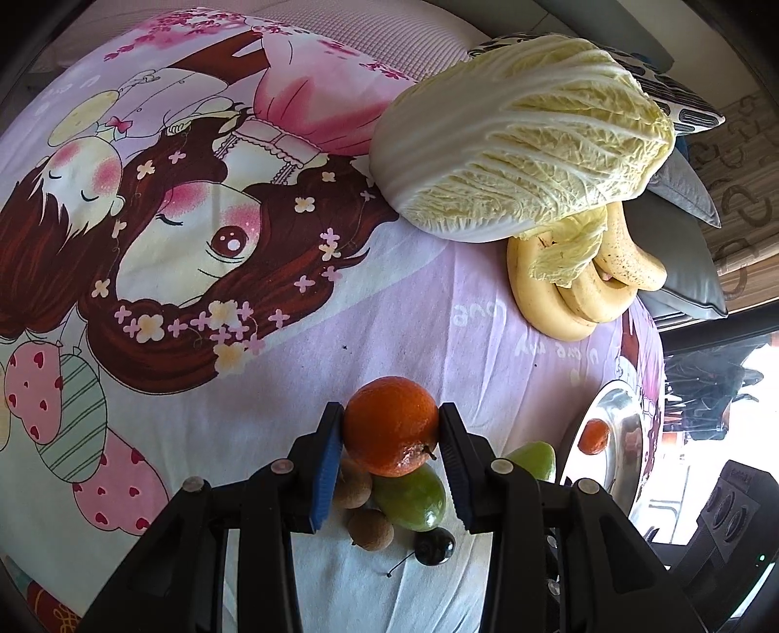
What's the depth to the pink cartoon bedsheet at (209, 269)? 13.2 centimetres
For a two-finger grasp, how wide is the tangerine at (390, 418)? 3.5 centimetres
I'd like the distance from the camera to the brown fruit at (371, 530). 12.8 centimetres
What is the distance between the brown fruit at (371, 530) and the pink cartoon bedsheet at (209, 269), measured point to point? 15.8 centimetres
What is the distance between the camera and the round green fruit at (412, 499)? 12.9 centimetres
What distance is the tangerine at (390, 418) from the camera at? 10.2 centimetres
